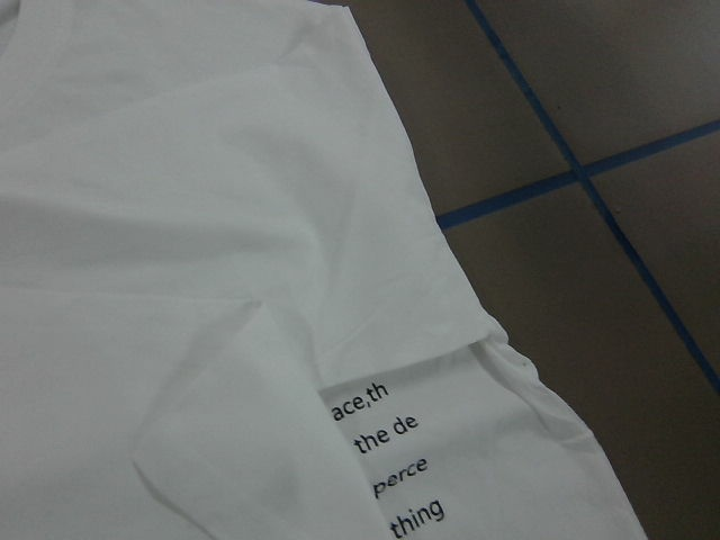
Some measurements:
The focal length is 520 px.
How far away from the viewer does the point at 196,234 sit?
Roughly 10.7 inches from the viewpoint.
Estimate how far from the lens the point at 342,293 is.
It's roughly 11.1 inches from the lens.
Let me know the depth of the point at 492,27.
Roughly 16.7 inches from the viewpoint.
